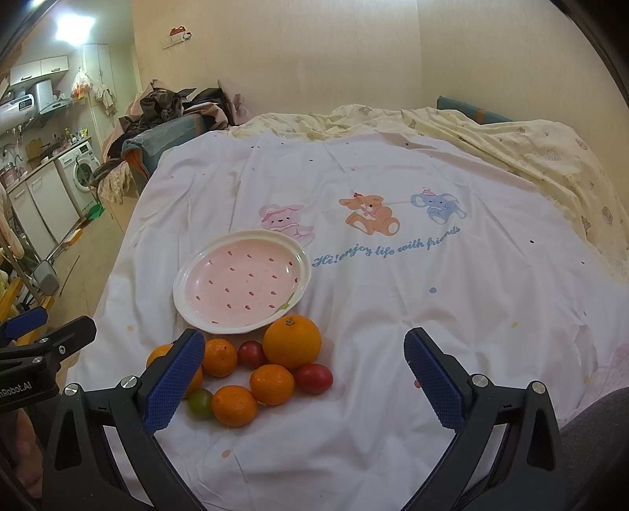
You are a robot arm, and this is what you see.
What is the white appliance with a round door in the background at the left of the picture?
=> A washing machine.
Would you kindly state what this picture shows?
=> The picture shows a gripper positioned over a bed on which a plate and several fruits rest on a white printed sheet.
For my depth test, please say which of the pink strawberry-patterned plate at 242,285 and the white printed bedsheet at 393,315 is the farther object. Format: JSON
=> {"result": "pink strawberry-patterned plate"}
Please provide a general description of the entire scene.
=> A bed covered with a white sheet bearing cartoon animals holds a plate and a group of orange, red and green fruits, with the two jaws of a gripper in the foreground. Clothes are piled near the far left side of the bed, and a kitchen area with a washing machine is visible in the background on the left.
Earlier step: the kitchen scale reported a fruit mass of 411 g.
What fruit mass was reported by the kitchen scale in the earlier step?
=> The kitchen scale reported a fruit mass of 411 g.
